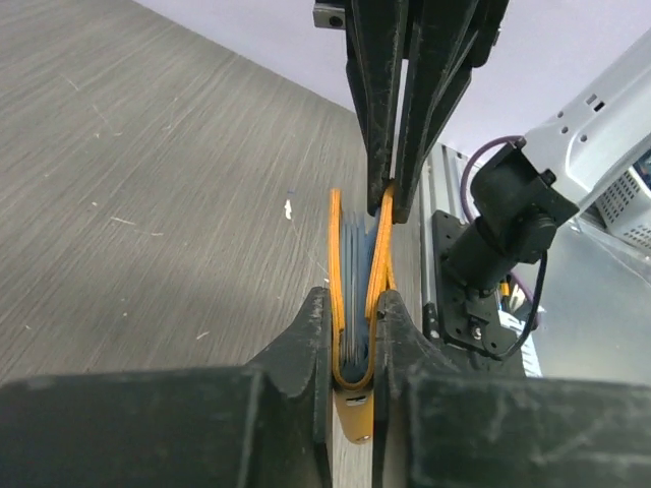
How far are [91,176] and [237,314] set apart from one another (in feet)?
0.544

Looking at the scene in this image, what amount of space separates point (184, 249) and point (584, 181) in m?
0.326

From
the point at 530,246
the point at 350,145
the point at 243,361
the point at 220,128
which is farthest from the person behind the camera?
the point at 350,145

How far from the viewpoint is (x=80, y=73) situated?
45.2 cm

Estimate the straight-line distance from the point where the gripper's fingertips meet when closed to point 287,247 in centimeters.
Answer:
25.5

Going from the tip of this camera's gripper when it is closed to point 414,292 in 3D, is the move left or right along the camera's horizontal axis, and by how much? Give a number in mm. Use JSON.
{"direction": "right", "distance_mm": 78}

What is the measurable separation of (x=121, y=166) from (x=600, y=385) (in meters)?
0.412

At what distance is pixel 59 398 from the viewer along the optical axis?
34mm

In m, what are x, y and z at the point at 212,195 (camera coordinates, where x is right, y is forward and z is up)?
(-0.102, 0.407, 0.044)

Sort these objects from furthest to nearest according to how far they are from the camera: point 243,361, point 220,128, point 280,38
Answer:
point 280,38 > point 220,128 > point 243,361

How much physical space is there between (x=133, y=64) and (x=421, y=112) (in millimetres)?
462

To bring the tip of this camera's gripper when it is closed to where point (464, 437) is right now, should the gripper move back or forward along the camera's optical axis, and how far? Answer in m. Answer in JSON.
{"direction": "back", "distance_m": 0.116}

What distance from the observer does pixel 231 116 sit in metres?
0.514

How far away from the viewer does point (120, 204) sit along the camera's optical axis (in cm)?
35.8

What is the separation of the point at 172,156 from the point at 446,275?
11.54 inches

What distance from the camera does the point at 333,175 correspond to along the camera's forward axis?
0.514 m

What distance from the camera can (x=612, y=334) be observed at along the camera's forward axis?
524 millimetres

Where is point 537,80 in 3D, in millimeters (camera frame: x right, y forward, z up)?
(311, 621, 240)

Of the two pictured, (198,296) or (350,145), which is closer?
(198,296)

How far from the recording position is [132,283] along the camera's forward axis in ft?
1.029

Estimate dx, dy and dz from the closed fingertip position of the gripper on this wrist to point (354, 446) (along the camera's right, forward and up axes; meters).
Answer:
(0.010, 0.143, -0.117)

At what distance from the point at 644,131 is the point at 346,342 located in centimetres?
32.7

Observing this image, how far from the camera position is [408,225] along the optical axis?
1.665 feet

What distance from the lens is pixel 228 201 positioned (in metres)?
0.412

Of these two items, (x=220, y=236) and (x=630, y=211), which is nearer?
(x=220, y=236)

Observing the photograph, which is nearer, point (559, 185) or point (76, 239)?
point (76, 239)

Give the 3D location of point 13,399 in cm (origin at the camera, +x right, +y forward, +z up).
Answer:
(-2.3, 3.4, -1.1)
